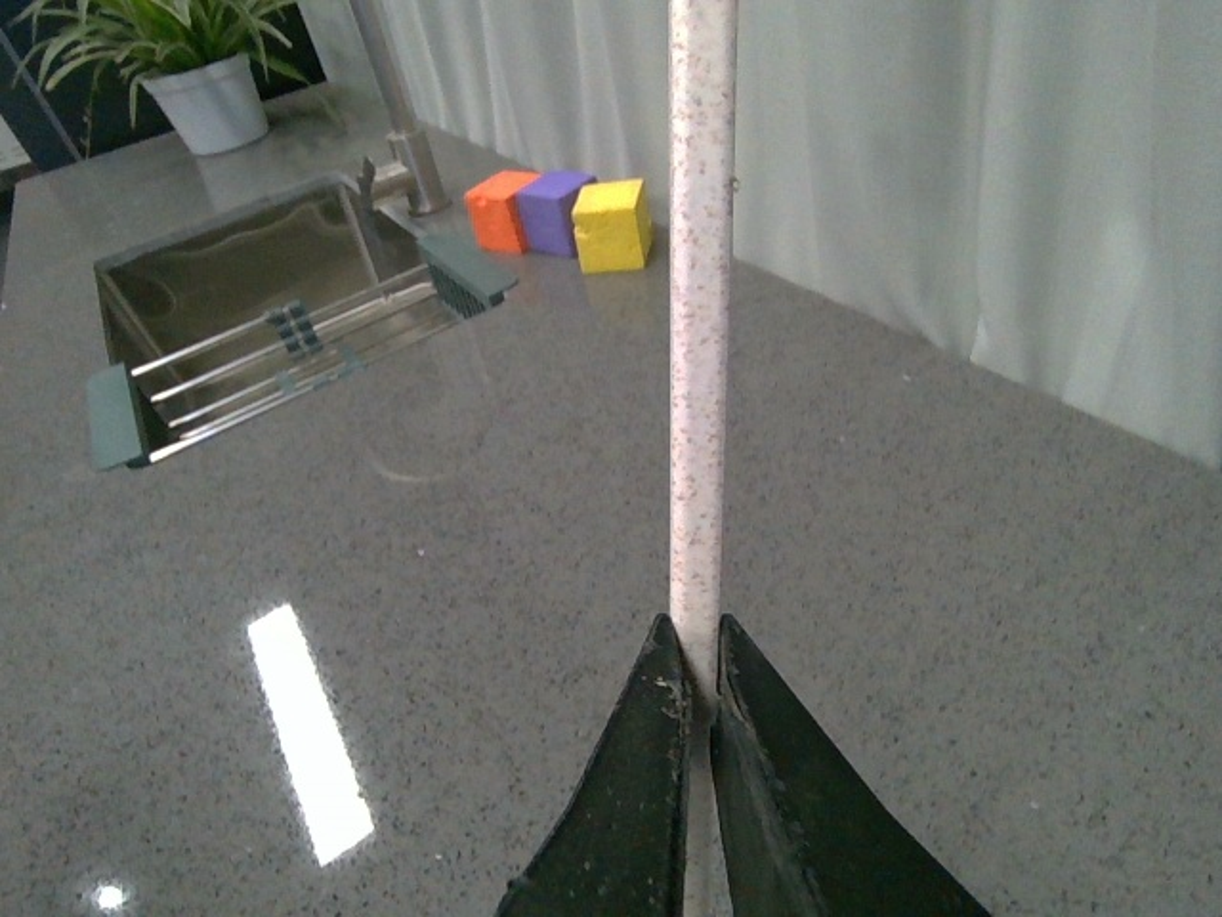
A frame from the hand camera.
open gripper how much for the yellow block at (613, 228), in millimetres? Digits only.
69

Measure how far the white pot at (210, 104) and the purple block at (545, 201) are from each other. Measure in millimetres. Digits only.
916

What distance is the yellow block at (613, 228) from the camera at, in millimetres? Digits only.
695

